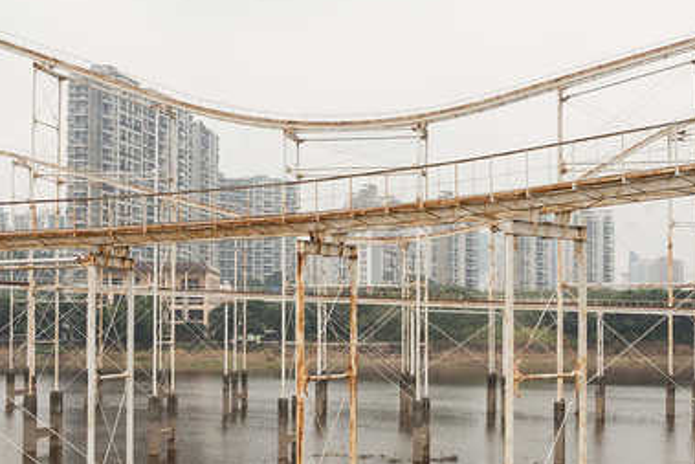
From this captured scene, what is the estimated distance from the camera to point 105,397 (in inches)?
2756

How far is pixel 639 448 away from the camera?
48.7 metres

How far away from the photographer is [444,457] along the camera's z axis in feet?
146

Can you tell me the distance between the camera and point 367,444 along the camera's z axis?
160 ft

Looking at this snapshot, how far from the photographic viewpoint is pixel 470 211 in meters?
18.4

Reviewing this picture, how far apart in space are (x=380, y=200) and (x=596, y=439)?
35828mm

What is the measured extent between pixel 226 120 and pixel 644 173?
93.9 feet

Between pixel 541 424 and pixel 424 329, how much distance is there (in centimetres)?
1886

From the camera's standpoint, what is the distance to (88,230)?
72.5 ft

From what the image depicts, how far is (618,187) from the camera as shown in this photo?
671 inches

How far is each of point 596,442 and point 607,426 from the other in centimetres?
686

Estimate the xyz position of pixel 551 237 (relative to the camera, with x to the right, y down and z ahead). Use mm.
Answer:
(3624, 110, 19114)

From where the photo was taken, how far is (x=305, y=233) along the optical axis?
20588 millimetres

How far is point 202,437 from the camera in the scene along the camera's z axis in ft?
167

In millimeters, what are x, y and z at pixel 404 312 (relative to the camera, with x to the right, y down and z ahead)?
(3131, 4444, 58843)

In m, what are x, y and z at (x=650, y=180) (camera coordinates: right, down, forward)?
(4.69, -0.78, 16.63)
